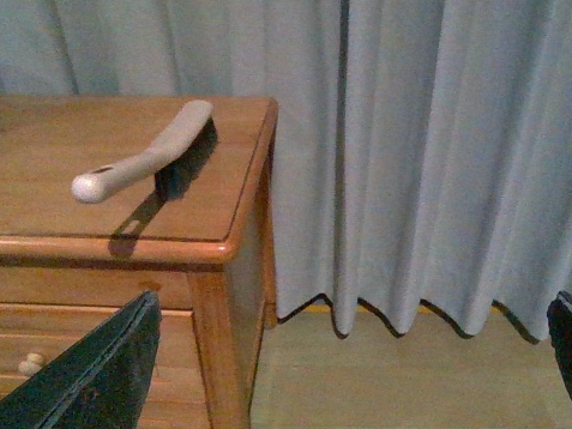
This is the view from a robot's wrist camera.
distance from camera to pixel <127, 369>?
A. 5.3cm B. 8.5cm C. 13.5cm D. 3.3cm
B.
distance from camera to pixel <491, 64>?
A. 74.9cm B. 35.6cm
A.
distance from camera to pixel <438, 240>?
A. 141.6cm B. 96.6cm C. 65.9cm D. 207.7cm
B.
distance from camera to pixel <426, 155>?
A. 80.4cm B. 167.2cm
A.
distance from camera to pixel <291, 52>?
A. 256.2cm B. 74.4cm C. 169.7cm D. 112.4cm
B.
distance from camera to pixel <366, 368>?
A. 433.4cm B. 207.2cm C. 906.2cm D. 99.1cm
D.
